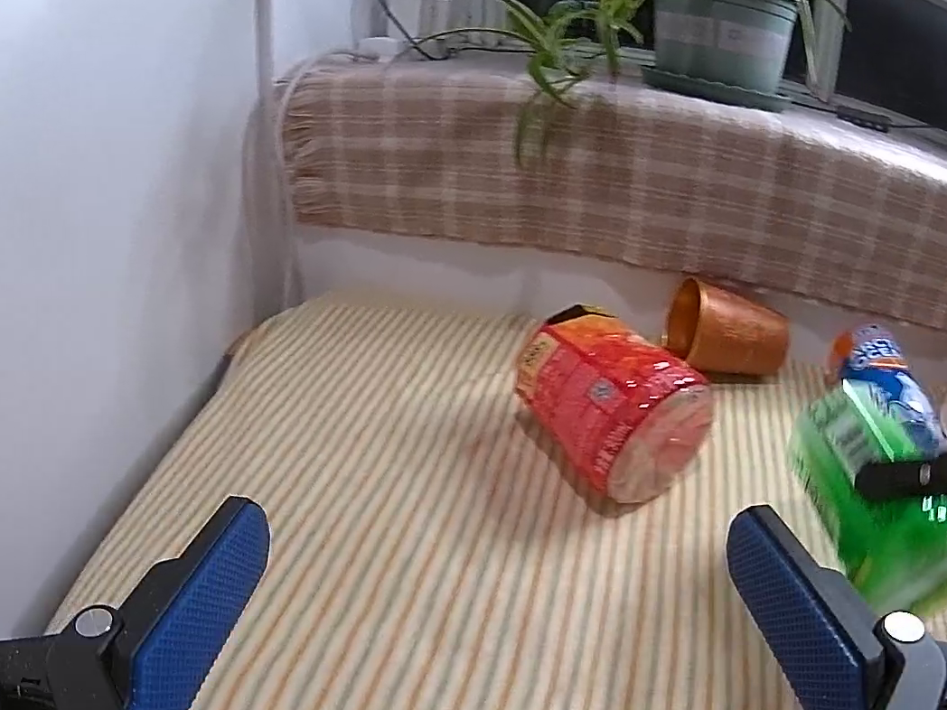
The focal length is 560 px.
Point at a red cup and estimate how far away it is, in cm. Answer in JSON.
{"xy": [607, 410], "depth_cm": 27.4}
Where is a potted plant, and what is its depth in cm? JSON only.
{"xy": [725, 21], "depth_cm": 39.0}
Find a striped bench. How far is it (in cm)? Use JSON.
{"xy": [399, 635], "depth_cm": 22.8}
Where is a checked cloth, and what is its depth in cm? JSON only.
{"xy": [671, 201], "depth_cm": 39.5}
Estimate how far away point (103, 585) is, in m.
0.225
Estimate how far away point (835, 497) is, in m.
0.212
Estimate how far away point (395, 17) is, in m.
0.544
